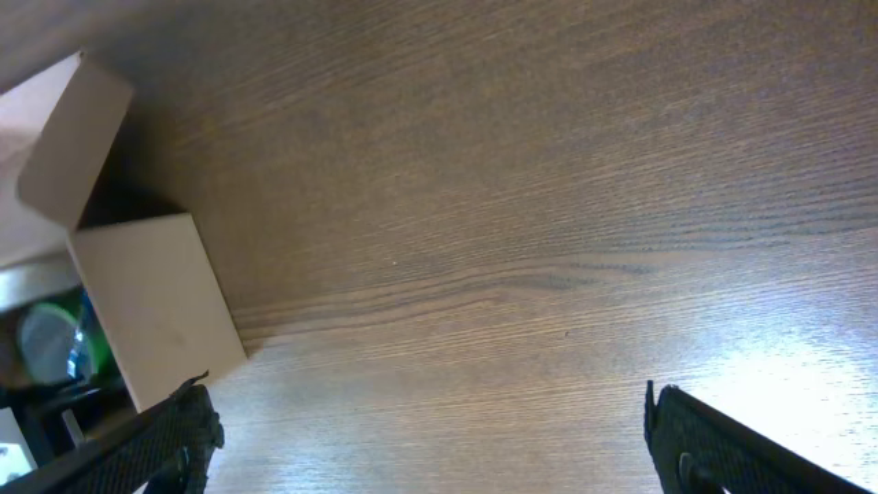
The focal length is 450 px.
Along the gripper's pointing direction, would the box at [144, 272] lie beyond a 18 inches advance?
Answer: No.
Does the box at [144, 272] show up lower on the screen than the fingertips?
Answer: No.
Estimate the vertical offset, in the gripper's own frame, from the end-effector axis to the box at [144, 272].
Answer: Down 3.0 inches.
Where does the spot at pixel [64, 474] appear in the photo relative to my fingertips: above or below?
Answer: Below.
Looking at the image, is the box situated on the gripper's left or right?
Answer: Left.
